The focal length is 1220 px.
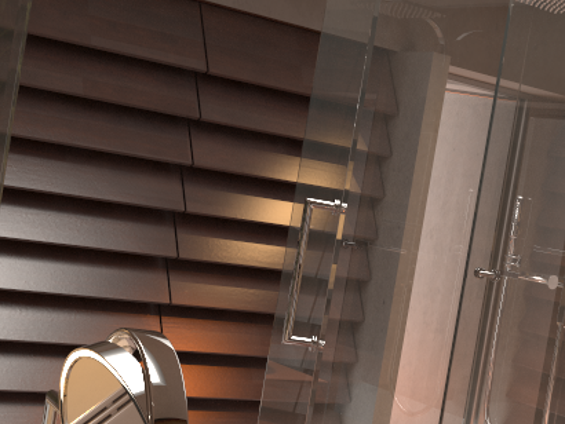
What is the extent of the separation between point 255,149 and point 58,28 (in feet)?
3.26

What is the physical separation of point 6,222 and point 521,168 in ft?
6.89

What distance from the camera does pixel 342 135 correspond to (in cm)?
334

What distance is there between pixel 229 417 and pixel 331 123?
81.9 inches

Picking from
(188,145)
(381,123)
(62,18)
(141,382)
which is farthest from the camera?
(188,145)

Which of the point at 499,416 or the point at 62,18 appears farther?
the point at 62,18

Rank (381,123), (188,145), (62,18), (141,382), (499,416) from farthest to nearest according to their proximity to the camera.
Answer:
(188,145) > (62,18) > (381,123) > (499,416) > (141,382)

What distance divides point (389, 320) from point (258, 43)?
4.85 feet

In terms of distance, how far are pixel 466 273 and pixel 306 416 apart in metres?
0.59

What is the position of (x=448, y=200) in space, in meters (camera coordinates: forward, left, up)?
(4.40, -0.60, 0.04)

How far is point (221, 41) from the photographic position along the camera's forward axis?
5.08 metres

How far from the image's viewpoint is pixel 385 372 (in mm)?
4326

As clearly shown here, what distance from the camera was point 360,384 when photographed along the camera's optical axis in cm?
427

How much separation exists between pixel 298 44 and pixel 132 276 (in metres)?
1.24

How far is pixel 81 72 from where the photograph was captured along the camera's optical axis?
187 inches

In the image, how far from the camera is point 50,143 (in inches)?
187

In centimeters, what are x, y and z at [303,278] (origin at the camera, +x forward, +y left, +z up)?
(360, -6, -20)

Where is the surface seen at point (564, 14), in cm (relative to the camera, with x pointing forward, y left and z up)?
(341, -79, 56)

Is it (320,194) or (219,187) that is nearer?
(320,194)

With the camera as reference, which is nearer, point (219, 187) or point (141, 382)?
point (141, 382)

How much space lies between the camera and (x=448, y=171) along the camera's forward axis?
439cm

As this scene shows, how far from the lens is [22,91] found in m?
4.67

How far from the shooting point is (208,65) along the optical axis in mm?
4984
